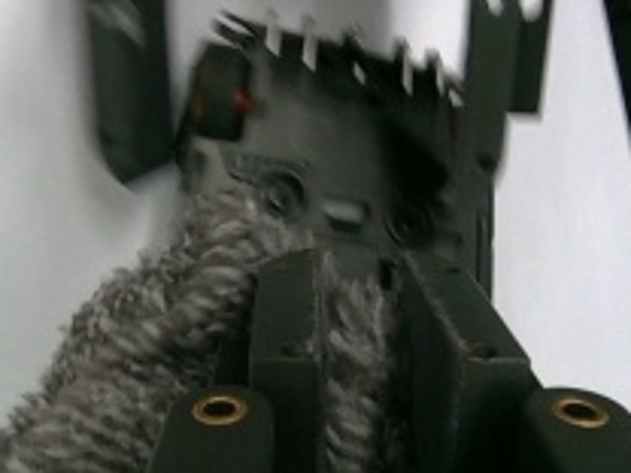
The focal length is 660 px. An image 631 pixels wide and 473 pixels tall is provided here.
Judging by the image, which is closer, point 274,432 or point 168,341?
point 274,432

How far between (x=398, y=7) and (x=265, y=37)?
75mm

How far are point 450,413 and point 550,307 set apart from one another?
10.4 cm

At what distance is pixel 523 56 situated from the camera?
115mm

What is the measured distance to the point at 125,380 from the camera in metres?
0.084

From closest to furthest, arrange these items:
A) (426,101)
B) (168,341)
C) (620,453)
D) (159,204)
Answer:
(620,453) → (168,341) → (426,101) → (159,204)

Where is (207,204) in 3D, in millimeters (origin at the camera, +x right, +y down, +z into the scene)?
(-17, -5, 102)

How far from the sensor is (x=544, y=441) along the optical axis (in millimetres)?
64

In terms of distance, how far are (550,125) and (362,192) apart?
0.305 ft

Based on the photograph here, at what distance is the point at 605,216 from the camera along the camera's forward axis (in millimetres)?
178

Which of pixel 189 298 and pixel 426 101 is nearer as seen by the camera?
pixel 189 298

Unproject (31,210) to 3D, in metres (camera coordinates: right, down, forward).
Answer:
(-0.070, -0.006, 0.160)

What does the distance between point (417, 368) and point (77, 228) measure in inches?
4.10

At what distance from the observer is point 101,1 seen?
12.6 cm

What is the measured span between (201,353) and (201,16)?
124 millimetres

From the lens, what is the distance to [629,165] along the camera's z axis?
0.184m

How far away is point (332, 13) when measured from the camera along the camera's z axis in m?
0.189

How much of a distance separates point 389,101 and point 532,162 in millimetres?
69

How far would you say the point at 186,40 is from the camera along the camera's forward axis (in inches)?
7.11

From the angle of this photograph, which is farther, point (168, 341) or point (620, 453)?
point (168, 341)

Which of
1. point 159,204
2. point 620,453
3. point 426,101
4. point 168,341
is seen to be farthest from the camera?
point 159,204

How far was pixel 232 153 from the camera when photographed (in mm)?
116

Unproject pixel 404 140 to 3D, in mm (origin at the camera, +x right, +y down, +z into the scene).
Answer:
(17, -18, 124)
